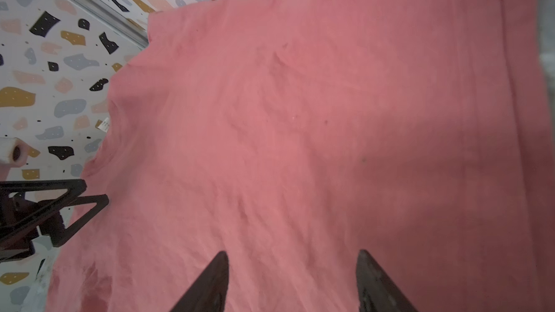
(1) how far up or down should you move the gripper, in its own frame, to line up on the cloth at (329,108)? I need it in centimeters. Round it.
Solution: 3 cm up
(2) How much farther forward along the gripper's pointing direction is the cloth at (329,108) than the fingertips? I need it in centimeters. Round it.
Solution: 10 cm
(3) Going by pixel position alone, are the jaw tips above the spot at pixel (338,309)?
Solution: yes
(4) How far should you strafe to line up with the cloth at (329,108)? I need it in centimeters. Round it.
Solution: 3 cm right
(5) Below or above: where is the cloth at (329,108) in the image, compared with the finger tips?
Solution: above
